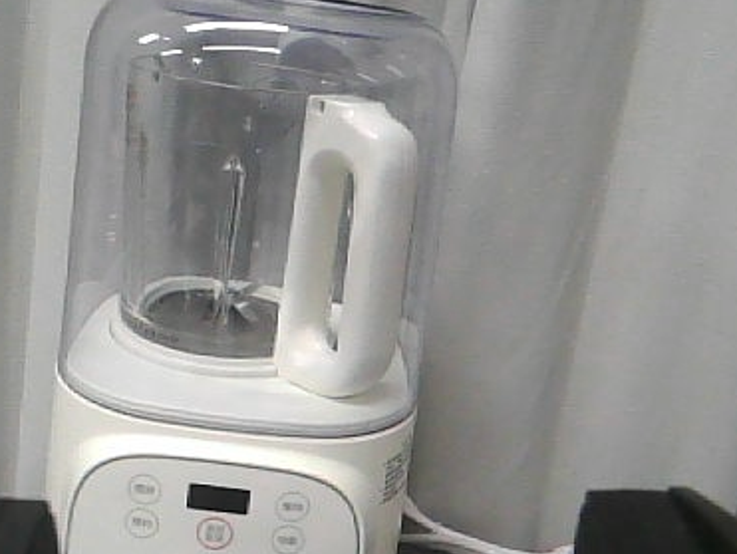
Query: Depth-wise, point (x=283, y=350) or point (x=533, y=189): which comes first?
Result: point (x=283, y=350)
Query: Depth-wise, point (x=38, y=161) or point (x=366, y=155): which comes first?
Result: point (x=366, y=155)
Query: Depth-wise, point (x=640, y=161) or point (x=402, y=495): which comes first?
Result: point (x=402, y=495)
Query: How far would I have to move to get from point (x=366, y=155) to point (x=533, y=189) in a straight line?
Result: 8.2 inches
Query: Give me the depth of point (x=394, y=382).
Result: 20.6 inches
